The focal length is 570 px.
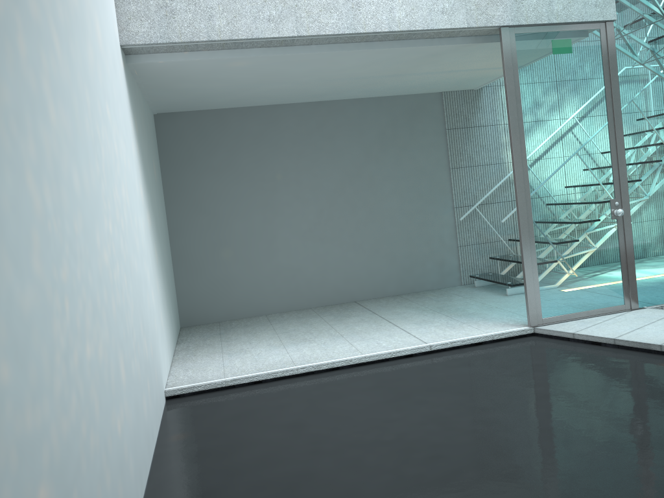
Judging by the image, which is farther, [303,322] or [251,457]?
[303,322]

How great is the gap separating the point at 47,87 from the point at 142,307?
1.58 metres

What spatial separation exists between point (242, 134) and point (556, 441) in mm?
4003

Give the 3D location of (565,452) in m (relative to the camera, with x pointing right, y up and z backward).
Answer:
(0.91, -0.87, -2.23)

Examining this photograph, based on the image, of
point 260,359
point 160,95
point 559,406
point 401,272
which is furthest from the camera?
point 401,272

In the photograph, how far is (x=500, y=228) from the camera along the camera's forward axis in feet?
19.8

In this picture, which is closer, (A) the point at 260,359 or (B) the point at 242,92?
(A) the point at 260,359

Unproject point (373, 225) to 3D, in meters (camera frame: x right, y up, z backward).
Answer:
(0.42, 0.03, -5.76)

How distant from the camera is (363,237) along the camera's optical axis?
5737 mm

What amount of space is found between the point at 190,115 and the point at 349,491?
4066mm

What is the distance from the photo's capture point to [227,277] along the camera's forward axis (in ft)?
17.9

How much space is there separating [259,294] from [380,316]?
4.25 ft

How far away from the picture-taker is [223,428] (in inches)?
113

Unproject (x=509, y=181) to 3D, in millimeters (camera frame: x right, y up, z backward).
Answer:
(1874, 504, -6051)

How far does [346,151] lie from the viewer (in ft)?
18.6

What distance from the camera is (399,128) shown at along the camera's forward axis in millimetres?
5792

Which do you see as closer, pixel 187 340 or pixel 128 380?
pixel 128 380

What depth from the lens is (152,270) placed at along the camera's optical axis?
11.8ft

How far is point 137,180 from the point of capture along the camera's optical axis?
132 inches

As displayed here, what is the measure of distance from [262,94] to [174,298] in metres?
1.97

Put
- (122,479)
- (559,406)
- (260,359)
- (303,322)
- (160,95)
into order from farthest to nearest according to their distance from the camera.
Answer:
(303,322) > (160,95) > (260,359) > (559,406) > (122,479)

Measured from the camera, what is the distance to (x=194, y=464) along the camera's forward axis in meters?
2.50

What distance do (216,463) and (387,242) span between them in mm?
3586
